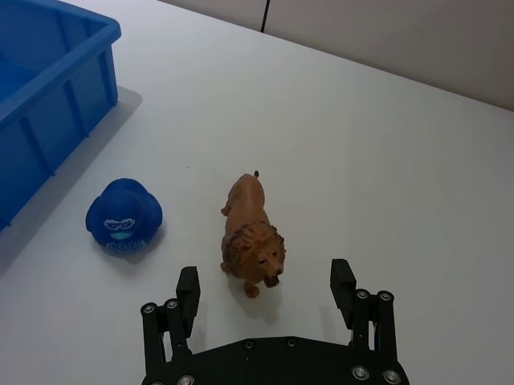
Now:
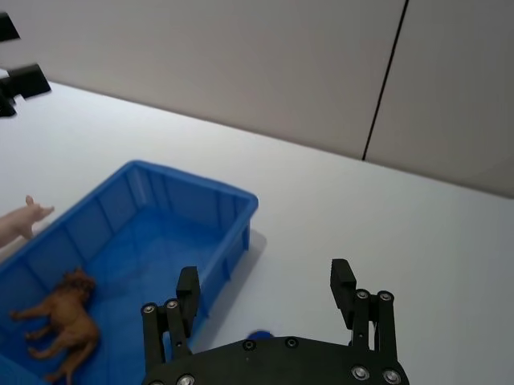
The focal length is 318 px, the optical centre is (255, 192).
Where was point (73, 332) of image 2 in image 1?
out of view
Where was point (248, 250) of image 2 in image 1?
[116, 107]
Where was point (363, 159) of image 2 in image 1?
[262, 30]
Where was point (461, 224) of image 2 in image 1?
[357, 95]
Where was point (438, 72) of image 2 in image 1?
out of view
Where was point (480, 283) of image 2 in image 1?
[373, 142]
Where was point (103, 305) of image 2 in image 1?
out of view
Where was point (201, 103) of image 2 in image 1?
out of view
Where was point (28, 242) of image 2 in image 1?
out of view
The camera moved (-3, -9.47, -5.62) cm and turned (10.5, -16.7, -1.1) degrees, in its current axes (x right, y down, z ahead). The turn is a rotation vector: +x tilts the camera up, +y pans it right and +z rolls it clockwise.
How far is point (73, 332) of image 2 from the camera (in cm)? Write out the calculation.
Same point in image 1: out of view, so can't triangulate
Depth ≈ 28.2 cm
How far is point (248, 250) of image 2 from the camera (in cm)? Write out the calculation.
Same point in image 1: (116, 107)
Lens distortion: small
With the camera's turn undone = (116, 107) rotated by (-10.5, 16.7, 1.1) degrees = (220, 170)
Disparity in y = 170 - 250 = -80 px
Pixels from centre = 170 - 192 = -22 px
Depth = (focal length · move down - pixels from centre · move ahead) / disparity = (318 · (-9.47) - (-22) · (-5.62)) / (-80) = (-3011.46 - 123.64) / (-80) = -3135.1 / (-80) = 39.2 cm
